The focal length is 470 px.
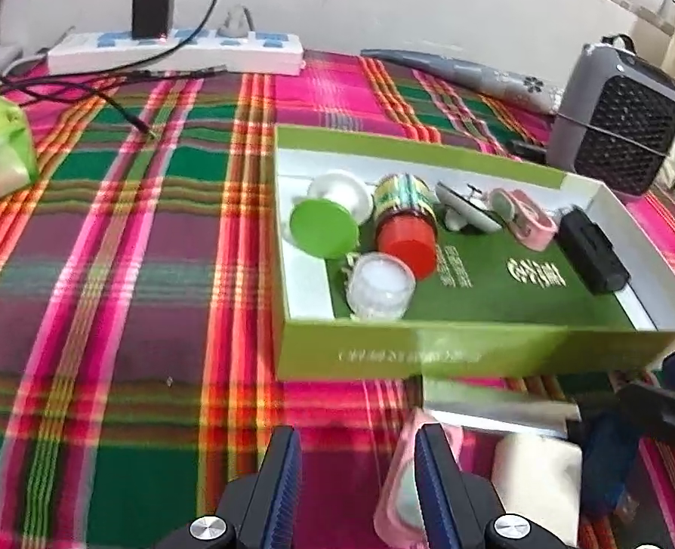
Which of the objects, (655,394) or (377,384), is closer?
(655,394)

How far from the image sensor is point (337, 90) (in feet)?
1.356

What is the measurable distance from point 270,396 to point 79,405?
7.3 centimetres

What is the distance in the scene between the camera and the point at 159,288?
19.5 centimetres

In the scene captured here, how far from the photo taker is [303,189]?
26.5 cm

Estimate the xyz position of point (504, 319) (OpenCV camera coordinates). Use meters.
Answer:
(0.083, 0.021, 0.220)

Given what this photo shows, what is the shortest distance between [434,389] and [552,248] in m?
0.160

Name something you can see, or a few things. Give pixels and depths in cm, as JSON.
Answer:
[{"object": "green box", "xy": [431, 353], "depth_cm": 17.1}, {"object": "pink-and-green plaid cloth", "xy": [69, 334], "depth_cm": 16.7}]

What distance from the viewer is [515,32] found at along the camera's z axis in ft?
2.090

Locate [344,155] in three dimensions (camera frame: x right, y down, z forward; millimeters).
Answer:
(4, -70, 268)

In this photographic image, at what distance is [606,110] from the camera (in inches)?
12.13

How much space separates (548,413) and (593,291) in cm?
11.7

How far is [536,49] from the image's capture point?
662 millimetres

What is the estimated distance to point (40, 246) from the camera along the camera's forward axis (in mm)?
200

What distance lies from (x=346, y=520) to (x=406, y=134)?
285 mm

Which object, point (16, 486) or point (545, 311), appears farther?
point (545, 311)

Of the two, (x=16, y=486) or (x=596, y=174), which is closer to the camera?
(x=16, y=486)

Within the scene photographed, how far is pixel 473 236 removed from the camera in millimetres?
266
